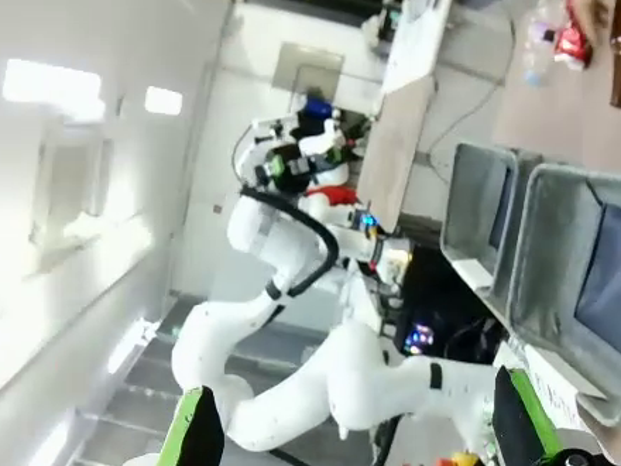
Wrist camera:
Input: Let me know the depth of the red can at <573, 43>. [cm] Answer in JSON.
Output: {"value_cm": 64.4}
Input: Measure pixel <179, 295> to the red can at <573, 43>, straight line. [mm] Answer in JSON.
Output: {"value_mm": 6195}
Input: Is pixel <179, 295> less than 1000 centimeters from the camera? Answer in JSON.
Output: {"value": true}
